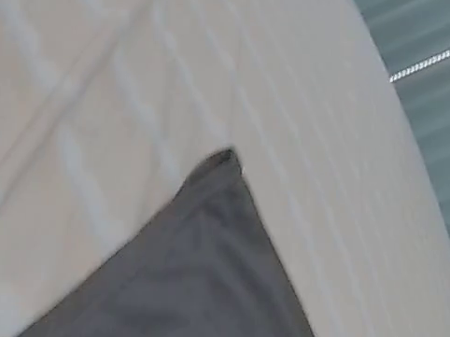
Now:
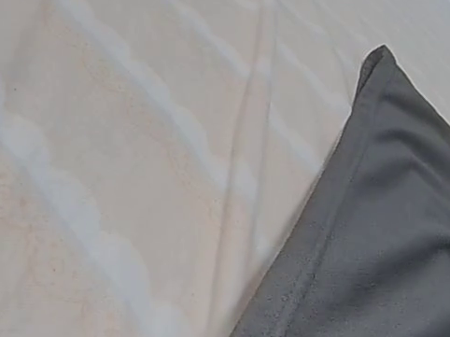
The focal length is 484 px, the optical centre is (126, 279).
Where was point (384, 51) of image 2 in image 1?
[231, 155]
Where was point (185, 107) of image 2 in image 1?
out of view
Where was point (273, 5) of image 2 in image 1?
[96, 69]
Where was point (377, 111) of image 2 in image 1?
[163, 249]
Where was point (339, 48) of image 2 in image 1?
[171, 137]
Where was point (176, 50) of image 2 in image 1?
out of view
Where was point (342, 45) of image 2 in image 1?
[179, 132]
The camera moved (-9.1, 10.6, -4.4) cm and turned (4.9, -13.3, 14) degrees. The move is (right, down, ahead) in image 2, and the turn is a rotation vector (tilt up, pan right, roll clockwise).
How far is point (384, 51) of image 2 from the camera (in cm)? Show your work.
Match in image 1: (231, 155)
Lens distortion: too large to triangulate
Depth by eye ≈ 35.9 cm
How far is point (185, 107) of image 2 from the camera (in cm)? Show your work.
Match in image 1: out of view, so can't triangulate
Depth by eye ≈ 21.4 cm
